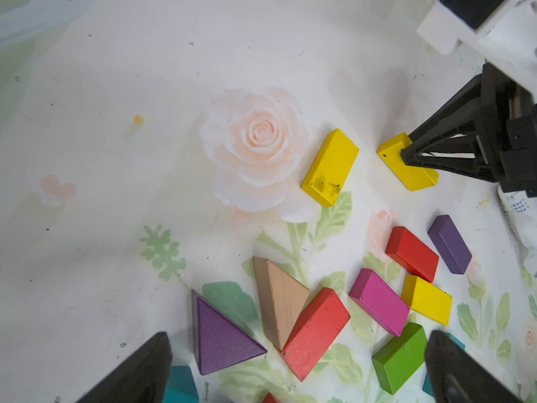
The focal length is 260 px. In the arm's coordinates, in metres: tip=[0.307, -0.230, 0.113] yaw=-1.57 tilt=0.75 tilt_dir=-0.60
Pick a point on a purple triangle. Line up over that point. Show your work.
Purple triangle: at (219, 338)
Going straight down, the gripper lands at: (233, 292)
Error right in the image: about -0.015 m
Error up in the image: about -0.019 m
Image right, in the arm's axes = (cos(yaw), sin(yaw)) = (cos(-1.57), sin(-1.57)) = (0.001, -1.000)
Image up, in the arm's axes = (-sin(yaw), cos(yaw)) = (1.000, 0.001)
Move = error right * image right + error up * image up = -0.015 * (0.001, -1.000) + (-0.019) * (1.000, 0.001) = (-0.019, 0.015) m
Goal = tip + move = (0.307, -0.230) + (-0.019, 0.015) = (0.288, -0.215) m
Length of the move = sqrt((-0.019)^2 + 0.015^2) = 0.024 m
Lined up before moving (within 0.02 m)? 0.024 >= 0.02, so no
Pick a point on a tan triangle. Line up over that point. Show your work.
Tan triangle: at (280, 297)
Going straight down, the gripper lands at: (233, 292)
Error right in the image: about 0.025 m
Error up in the image: about -0.001 m
Image right, in the arm's axes = (cos(yaw), sin(yaw)) = (cos(-1.57), sin(-1.57)) = (0.001, -1.000)
Image up, in the arm's axes = (-sin(yaw), cos(yaw)) = (1.000, 0.001)
Move = error right * image right + error up * image up = 0.025 * (0.001, -1.000) + (-0.001) * (1.000, 0.001) = (-0.001, -0.025) m
Goal = tip + move = (0.307, -0.230) + (-0.001, -0.025) = (0.306, -0.255) m
Length of the move = sqrt((-0.001)^2 + (-0.025)^2) = 0.025 m
Lined up before moving (within 0.02 m)? 0.025 >= 0.02, so no
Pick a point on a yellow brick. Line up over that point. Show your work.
Yellow brick: at (406, 169)
Going straight down, the gripper lands at: (233, 292)
Error right in the image: about 0.177 m
Error up in the image: about 0.103 m
Image right, in the arm's axes = (cos(yaw), sin(yaw)) = (cos(-1.57), sin(-1.57)) = (0.001, -1.000)
Image up, in the arm's axes = (-sin(yaw), cos(yaw)) = (1.000, 0.001)
Move = error right * image right + error up * image up = 0.177 * (0.001, -1.000) + 0.103 * (1.000, 0.001) = (0.103, -0.177) m
Goal = tip + move = (0.307, -0.230) + (0.103, -0.177) = (0.410, -0.407) m
Length of the move = sqrt(0.103^2 + (-0.177)^2) = 0.205 m
Lined up before moving (within 0.02 m)? 0.205 >= 0.02, so no
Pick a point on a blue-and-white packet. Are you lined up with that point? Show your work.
Blue-and-white packet: at (532, 225)
Going straight down, the gripper lands at: (233, 292)
Error right in the image: about 0.405 m
Error up in the image: about 0.051 m
Image right, in the arm's axes = (cos(yaw), sin(yaw)) = (cos(-1.57), sin(-1.57)) = (0.001, -1.000)
Image up, in the arm's axes = (-sin(yaw), cos(yaw)) = (1.000, 0.001)
Move = error right * image right + error up * image up = 0.405 * (0.001, -1.000) + 0.051 * (1.000, 0.001) = (0.051, -0.405) m
Goal = tip + move = (0.307, -0.230) + (0.051, -0.405) = (0.358, -0.635) m
Length of the move = sqrt(0.051^2 + (-0.405)^2) = 0.408 m
Lined up (within 0.02 m)? 0.408 >= 0.02, so no
